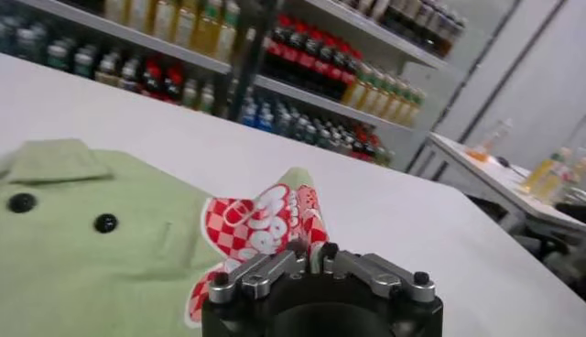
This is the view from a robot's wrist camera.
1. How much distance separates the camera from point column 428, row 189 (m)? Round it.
I'd estimate 0.71 m.
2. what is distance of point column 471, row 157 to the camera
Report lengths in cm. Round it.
132 cm from the camera.
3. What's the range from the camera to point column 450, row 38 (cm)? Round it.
140 cm, roughly.
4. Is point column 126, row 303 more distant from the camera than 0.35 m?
nope
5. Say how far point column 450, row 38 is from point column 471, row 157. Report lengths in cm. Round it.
Roughly 57 cm.
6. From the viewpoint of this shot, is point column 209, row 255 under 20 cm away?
nope
